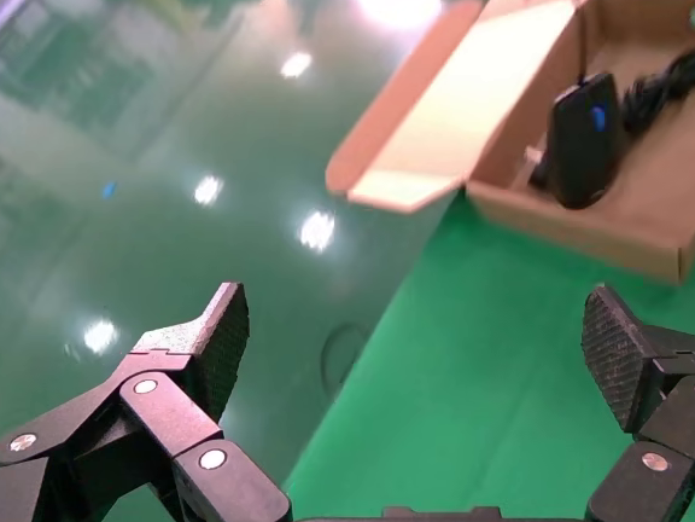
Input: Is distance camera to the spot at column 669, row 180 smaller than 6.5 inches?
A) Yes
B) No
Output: B) No
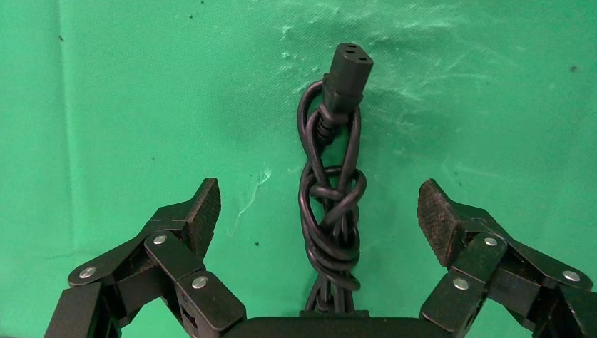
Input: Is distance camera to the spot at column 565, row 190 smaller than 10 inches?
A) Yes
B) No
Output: A) Yes
